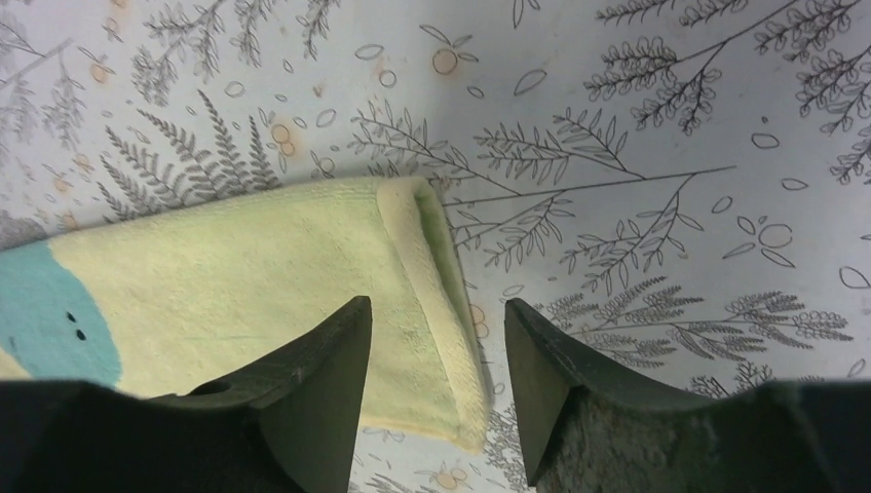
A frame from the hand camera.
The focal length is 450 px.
**Question:** The towel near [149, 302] closer than 50 cm to the fingertips?
A) No
B) Yes
**Answer:** B

